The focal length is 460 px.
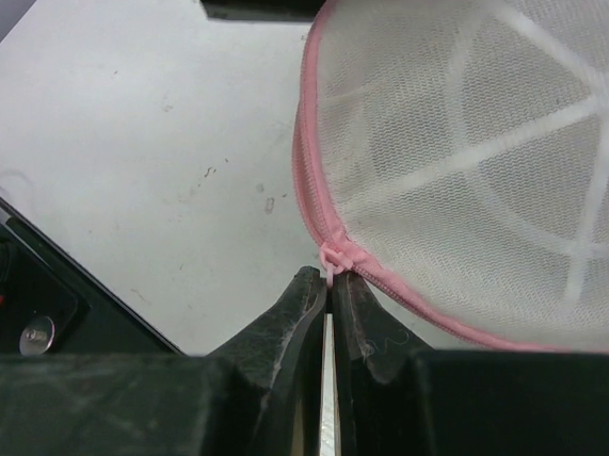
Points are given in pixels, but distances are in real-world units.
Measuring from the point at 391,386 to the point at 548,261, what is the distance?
5.71 inches

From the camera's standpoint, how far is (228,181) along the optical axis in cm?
33.5

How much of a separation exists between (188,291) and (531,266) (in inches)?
8.74

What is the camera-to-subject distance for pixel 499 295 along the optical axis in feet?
0.517

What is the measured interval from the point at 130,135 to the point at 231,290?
0.176 meters

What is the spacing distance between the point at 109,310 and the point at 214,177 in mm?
118

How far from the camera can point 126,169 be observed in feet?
1.243

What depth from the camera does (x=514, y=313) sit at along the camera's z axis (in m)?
0.159

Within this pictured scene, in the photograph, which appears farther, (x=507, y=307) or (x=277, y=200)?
(x=277, y=200)

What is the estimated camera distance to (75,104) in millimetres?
437

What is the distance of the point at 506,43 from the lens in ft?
0.517

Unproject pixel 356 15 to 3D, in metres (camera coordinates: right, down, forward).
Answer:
(0.018, -0.073, 0.157)

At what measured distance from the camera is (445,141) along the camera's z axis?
155 millimetres

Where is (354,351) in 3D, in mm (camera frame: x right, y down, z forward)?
(9, 22, 81)

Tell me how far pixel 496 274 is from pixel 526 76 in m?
0.072

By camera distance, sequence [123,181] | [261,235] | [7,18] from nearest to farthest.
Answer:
[261,235], [123,181], [7,18]

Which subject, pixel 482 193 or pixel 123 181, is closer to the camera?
pixel 482 193

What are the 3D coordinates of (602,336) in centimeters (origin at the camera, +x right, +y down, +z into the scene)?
(11.6, 4.2, 17.1)

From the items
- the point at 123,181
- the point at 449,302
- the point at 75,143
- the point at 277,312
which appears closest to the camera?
the point at 277,312

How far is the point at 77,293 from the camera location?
346 mm

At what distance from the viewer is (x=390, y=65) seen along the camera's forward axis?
155 millimetres

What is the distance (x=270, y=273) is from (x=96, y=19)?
357 millimetres

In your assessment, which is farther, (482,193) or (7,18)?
(7,18)
